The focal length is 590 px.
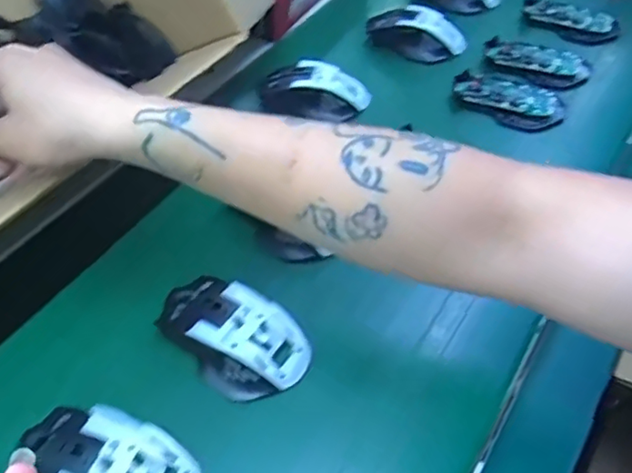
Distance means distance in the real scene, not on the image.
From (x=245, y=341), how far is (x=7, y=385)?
0.593 ft

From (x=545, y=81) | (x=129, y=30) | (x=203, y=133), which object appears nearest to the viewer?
(x=203, y=133)

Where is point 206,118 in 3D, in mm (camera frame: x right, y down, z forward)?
(-62, -67, 334)

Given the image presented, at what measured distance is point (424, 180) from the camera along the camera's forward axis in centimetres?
31.3

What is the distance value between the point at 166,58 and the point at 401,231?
354 mm

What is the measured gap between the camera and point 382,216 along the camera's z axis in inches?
12.56

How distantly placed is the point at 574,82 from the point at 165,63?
0.437 meters

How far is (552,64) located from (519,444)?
447mm

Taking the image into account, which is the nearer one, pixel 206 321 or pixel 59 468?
pixel 59 468

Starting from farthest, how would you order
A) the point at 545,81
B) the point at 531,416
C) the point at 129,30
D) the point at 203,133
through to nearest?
the point at 545,81 → the point at 129,30 → the point at 531,416 → the point at 203,133

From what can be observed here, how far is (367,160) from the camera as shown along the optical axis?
0.320 meters

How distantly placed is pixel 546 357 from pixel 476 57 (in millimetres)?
373

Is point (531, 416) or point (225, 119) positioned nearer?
point (225, 119)

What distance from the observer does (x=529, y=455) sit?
0.397 m

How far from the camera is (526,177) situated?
0.314 m

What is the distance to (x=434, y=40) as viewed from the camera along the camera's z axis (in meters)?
0.666

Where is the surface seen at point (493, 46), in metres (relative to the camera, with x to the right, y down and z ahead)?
(0.203, -0.217, 0.670)

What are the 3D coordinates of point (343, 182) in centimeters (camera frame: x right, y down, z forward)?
(1.5, -3.0, 32.2)

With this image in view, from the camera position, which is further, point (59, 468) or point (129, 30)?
point (129, 30)

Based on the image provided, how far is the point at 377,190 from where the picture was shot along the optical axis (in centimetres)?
31.7

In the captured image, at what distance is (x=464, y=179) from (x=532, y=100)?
34.9cm

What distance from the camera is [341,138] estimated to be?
32.9 cm

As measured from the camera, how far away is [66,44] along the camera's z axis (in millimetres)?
536
